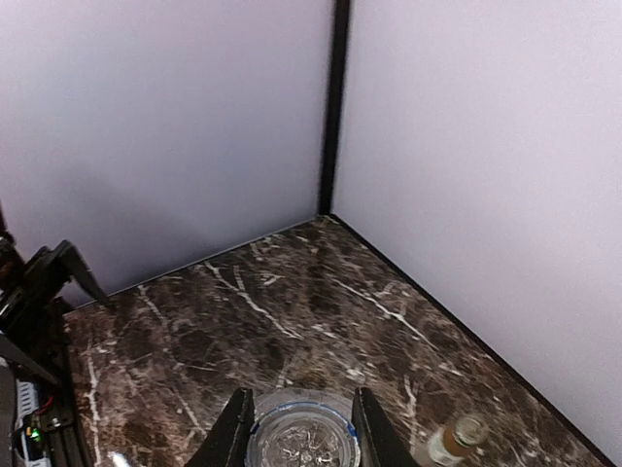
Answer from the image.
Is it pixel (380, 398) or pixel (35, 286) that's closer to the camera?

Pixel (35, 286) sits closer.

How far does the camera sit from pixel (91, 414), in inches? A rough figure will do.

About 17 in.

What's the range from the camera to pixel (569, 126), in inches? A rough figure will do.

Somewhere near 14 in.

Is pixel (382, 270) or pixel (552, 93) the nearer one?

It's pixel (552, 93).

camera to pixel (199, 329) distance pls
Answer in inches. A rough figure will do.

That's 23 in.

